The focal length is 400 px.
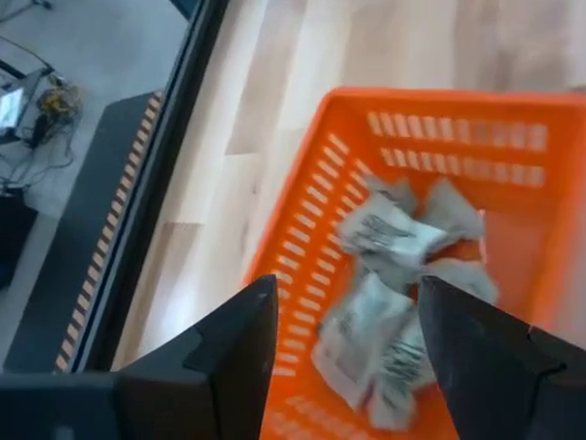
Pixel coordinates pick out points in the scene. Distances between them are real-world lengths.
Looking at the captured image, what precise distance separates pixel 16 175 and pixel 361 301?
301.9cm

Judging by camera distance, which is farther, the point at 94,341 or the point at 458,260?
the point at 94,341

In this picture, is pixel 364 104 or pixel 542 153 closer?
pixel 542 153

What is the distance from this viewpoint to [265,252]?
0.569 feet

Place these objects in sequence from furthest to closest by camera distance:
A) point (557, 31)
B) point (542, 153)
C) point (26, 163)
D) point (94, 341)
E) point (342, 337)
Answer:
point (26, 163) > point (94, 341) > point (557, 31) > point (342, 337) > point (542, 153)

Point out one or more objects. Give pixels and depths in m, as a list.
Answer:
- red bin [554, 135]: 0.137 m

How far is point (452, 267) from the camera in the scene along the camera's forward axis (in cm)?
16.4

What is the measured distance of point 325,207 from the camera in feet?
0.64

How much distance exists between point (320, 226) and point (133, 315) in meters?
0.17

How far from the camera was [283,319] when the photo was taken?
187 millimetres

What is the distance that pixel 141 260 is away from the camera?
0.30 m

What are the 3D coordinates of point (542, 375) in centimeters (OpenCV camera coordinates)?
(3.7, 2.3, 5.6)

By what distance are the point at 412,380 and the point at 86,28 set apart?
343.5cm

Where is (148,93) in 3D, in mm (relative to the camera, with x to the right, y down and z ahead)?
(-753, -660, 2107)

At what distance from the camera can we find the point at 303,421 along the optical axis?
0.539 feet

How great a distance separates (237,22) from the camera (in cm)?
35.6

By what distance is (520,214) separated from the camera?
0.17 meters
